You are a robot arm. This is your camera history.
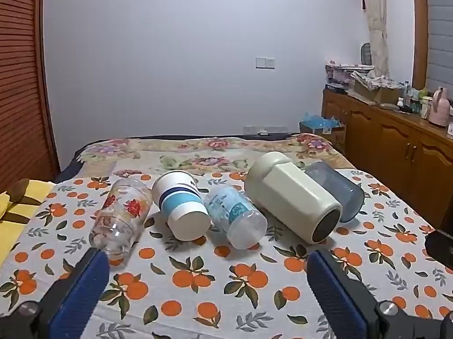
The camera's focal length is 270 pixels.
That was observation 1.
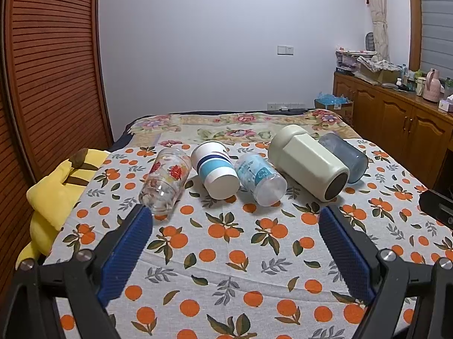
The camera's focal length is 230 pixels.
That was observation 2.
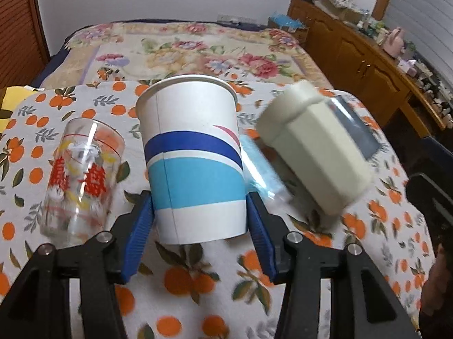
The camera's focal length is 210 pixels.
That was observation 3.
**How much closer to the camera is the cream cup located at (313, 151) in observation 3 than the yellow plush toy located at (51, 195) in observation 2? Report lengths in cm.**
23.7 centimeters.

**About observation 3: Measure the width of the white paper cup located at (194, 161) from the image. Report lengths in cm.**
5.3 centimeters.

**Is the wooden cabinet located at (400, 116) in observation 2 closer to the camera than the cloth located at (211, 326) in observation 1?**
No.

